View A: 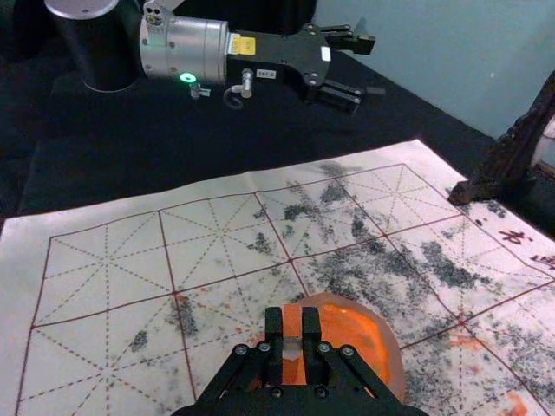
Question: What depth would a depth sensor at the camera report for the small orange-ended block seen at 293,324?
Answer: 15.9 cm.

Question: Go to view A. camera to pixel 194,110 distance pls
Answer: 50.6 cm.

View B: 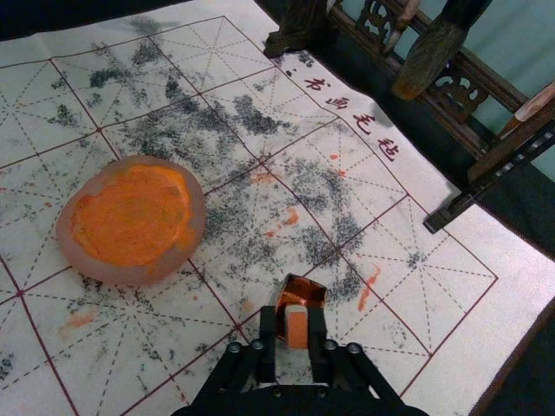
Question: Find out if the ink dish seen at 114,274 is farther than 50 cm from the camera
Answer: No.

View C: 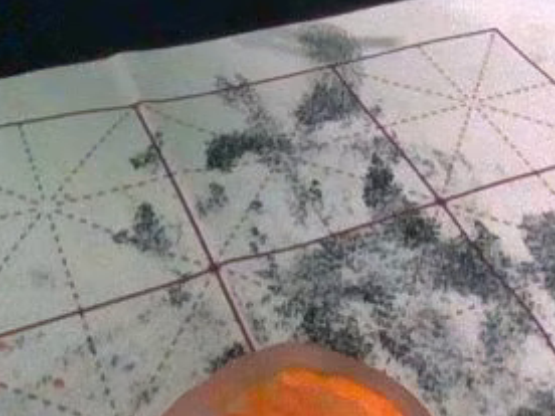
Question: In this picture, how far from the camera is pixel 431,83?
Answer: 37.9 cm.

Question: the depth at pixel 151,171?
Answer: 32.5 cm.

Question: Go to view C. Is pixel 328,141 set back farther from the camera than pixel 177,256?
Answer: Yes.

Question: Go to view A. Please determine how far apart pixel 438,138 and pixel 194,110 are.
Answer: 35.3 cm.

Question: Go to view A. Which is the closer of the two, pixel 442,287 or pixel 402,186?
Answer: Pixel 442,287.

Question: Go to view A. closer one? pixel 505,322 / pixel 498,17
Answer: Pixel 505,322.

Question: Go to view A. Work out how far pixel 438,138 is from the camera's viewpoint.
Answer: 47.2 cm.

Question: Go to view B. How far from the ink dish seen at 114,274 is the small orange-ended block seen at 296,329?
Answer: 13.3 cm.

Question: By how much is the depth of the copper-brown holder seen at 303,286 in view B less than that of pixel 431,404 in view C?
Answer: 5.1 cm.

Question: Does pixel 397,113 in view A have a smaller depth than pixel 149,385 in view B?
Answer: No.

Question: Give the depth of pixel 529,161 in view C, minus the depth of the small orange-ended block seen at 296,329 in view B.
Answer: 19.4 cm.

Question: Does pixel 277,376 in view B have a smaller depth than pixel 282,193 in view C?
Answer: Yes.

